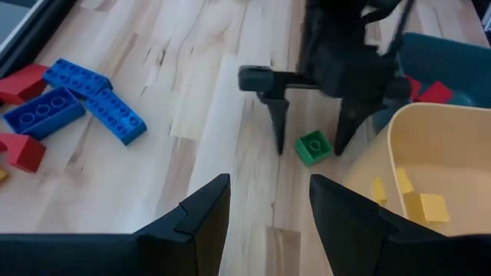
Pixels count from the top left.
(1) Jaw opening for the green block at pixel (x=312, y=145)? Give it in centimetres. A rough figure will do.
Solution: 4 cm
